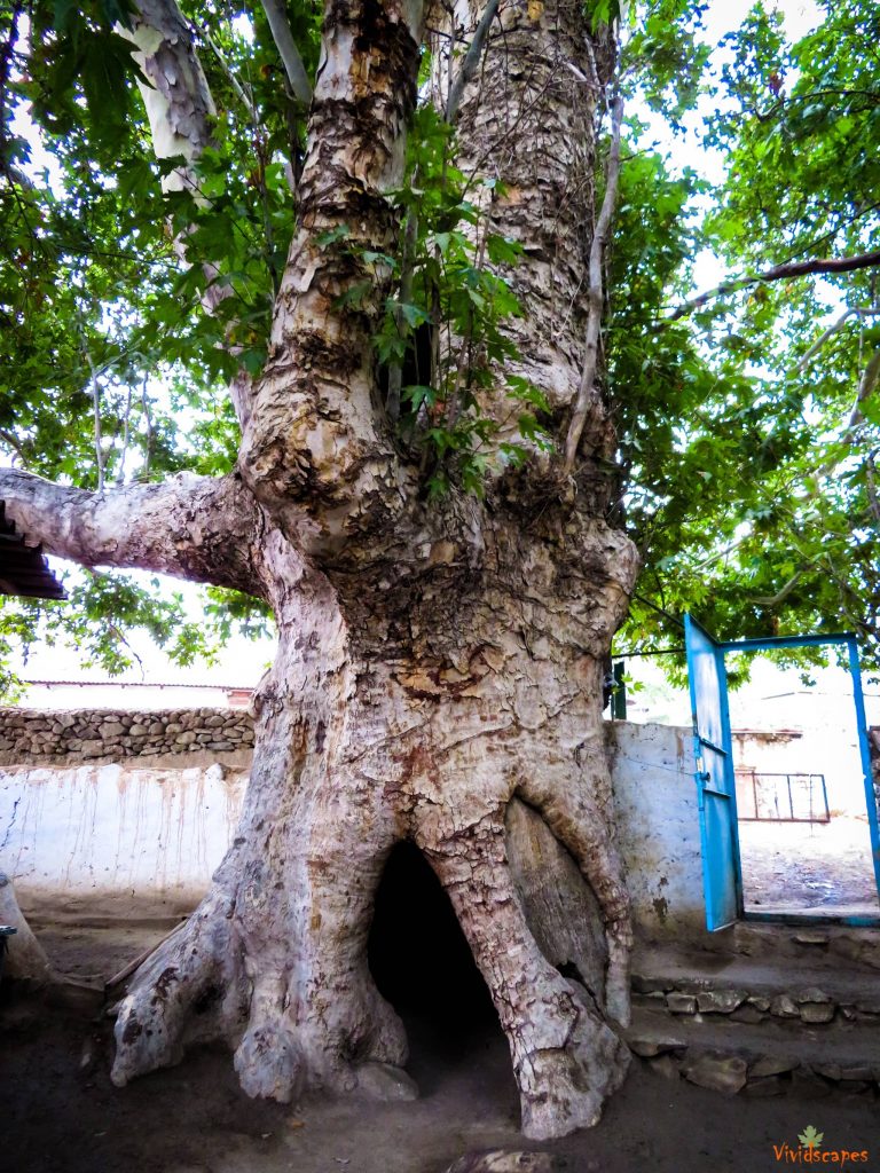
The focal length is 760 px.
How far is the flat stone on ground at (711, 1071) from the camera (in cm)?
345.9
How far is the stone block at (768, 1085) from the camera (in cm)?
341.0
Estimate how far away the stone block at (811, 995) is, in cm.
383.6
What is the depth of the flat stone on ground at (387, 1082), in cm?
342.2
